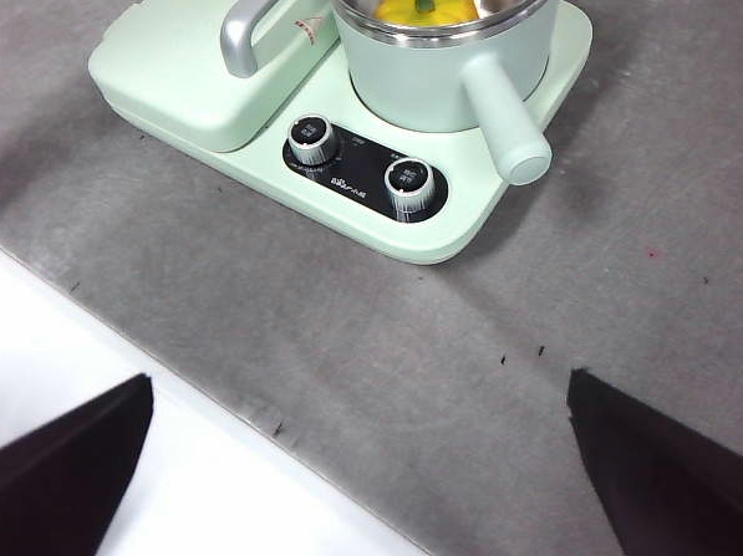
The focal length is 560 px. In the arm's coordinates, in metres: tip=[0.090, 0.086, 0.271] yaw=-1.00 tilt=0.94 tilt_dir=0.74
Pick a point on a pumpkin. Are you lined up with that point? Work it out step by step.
Pumpkin: at (427, 3)
Going straight down, the gripper lands at: (452, 525)
Error right in the picture ≈ 0.018 m, after correcting for the viewing angle (in raw pixels, the point is left of the landing spot)
Error up in the picture ≈ 0.321 m
Picture right, in the arm's axes = (cos(yaw), sin(yaw)) = (cos(-1.00), sin(-1.00)) = (0.540, -0.841)
Picture up, in the arm's axes = (-sin(yaw), cos(yaw)) = (0.841, 0.540)
Move = error right · picture right + error up · picture up = 0.018 · (0.540, -0.841) + 0.321 · (0.841, 0.540) = (0.280, 0.158) m
New position = tip + move = (0.090, 0.086) + (0.280, 0.158) = (0.370, 0.244) m
Distance to move = √(0.280² + 0.158²) = 0.322 m
Lined up (within 0.02 m)? 0.322 ≥ 0.02, so no
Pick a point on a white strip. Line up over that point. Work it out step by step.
White strip: at (101, 371)
Going straight down, the gripper lands at: (452, 525)
Error right in the picture ≈ -0.253 m
Error up in the picture ≈ 0.109 m
Picture right, in the arm's axes = (cos(yaw), sin(yaw)) = (cos(-1.00), sin(-1.00)) = (0.540, -0.841)
Picture up, in the arm's axes = (-sin(yaw), cos(yaw)) = (0.841, 0.540)
Move = error right · picture right + error up · picture up = -0.253 · (0.540, -0.841) + 0.109 · (0.841, 0.540) = (-0.045, 0.272) m
New position = tip + move = (0.090, 0.086) + (-0.045, 0.272) = (0.045, 0.358) m
Distance to move = √((-0.045)² + 0.272²) = 0.276 m
Already lined up (within 0.02 m)? 0.276 ≥ 0.02, so no
